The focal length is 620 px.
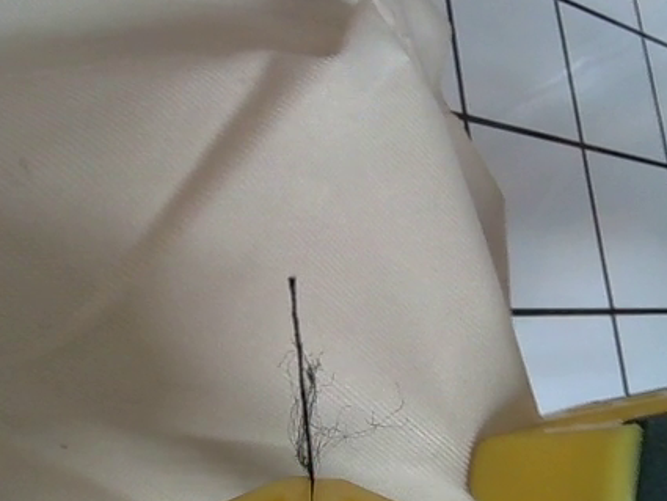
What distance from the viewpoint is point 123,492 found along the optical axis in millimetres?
169

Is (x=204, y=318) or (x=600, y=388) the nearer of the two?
(x=204, y=318)

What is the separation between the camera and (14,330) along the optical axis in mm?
166

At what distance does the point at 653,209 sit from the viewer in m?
0.412

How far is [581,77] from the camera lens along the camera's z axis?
39.8 centimetres

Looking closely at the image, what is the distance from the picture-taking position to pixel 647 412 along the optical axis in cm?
12.0

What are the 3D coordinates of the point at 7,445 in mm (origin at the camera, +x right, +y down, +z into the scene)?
(-88, 52, 160)

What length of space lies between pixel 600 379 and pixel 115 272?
267 millimetres

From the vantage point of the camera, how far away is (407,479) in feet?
0.496

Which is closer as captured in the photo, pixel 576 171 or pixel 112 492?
pixel 112 492

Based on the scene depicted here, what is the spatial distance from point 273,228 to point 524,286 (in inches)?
6.79

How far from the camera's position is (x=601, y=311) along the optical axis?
35.2cm

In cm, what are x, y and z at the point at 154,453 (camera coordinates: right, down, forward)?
(-5.2, 5.9, 17.5)

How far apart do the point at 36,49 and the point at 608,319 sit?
31.2 cm

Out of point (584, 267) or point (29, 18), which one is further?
point (584, 267)

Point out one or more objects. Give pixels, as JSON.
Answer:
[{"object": "frayed black thread", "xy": [295, 374]}]

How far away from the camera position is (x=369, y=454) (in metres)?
0.155

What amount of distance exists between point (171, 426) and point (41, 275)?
0.187ft
